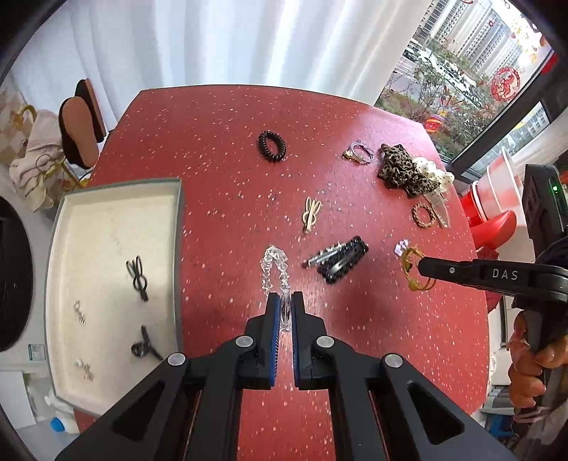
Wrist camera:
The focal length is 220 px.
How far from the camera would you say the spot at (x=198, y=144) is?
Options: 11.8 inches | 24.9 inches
11.8 inches
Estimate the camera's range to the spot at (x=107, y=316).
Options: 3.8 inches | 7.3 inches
7.3 inches
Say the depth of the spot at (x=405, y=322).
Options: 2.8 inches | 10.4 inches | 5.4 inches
10.4 inches
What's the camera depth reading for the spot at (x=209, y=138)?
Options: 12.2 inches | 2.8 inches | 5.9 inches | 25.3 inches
12.2 inches
